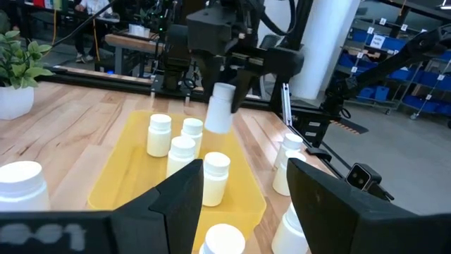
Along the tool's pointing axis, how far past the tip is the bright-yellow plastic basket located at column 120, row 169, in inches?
7.8

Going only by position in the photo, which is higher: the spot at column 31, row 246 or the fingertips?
The fingertips

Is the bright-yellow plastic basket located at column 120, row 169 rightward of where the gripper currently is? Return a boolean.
False

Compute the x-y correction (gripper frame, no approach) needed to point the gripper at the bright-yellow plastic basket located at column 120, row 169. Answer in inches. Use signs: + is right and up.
[-6.6, -4.6]

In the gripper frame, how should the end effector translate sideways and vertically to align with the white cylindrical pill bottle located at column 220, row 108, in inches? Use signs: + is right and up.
[-0.8, -1.1]

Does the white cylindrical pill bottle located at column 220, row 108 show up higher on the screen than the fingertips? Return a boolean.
True

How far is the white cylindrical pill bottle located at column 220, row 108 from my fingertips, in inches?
8.8

